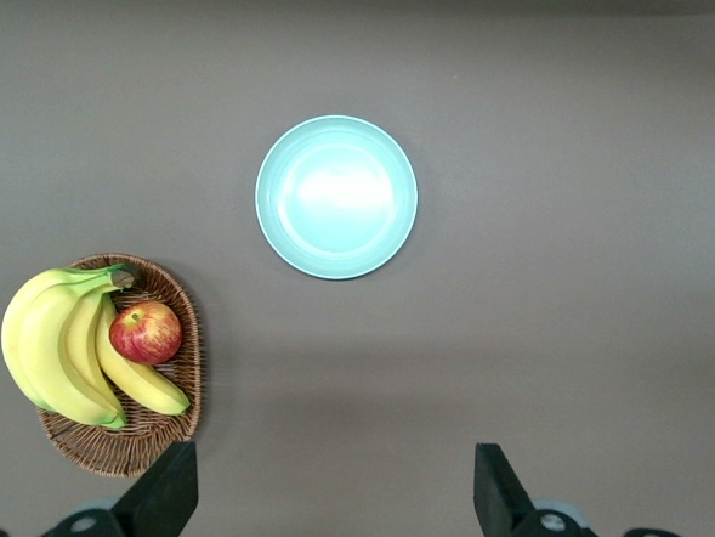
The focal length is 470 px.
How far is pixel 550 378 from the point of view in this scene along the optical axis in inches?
23.71

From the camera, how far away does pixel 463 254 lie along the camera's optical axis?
1.963 ft

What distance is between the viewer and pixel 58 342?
0.512 m

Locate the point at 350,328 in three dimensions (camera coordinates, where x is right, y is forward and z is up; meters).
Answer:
(-0.009, 0.604, -0.077)

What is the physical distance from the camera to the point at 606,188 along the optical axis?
1.942 ft

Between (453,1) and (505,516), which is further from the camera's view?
(453,1)

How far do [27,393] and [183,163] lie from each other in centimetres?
31.8

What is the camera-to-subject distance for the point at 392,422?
1.995 feet

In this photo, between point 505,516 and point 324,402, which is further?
point 324,402

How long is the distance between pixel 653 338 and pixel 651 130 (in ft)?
0.874

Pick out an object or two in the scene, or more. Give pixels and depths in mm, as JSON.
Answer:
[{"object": "mint-green plate", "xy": [338, 197], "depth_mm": 589}, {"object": "red apple", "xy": [146, 332], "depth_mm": 536}, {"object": "brown wicker basket", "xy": [134, 440], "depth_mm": 606}]

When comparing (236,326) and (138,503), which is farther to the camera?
(236,326)

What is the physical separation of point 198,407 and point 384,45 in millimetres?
506

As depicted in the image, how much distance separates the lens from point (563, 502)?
608 millimetres

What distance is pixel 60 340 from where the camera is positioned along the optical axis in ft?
1.684

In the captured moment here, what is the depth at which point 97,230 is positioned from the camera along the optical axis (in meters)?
0.605

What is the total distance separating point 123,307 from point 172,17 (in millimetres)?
368

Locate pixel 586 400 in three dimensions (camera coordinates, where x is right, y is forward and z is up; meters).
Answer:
(0.300, 0.602, -0.172)
